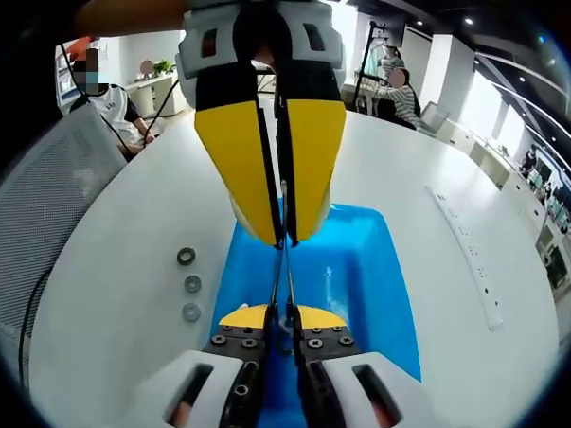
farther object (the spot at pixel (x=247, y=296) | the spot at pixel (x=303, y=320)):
the spot at pixel (x=247, y=296)
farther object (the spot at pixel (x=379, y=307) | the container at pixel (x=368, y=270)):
the container at pixel (x=368, y=270)
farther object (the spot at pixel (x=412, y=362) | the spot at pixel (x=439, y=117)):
the spot at pixel (x=439, y=117)
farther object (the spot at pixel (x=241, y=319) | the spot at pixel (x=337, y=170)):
the spot at pixel (x=337, y=170)
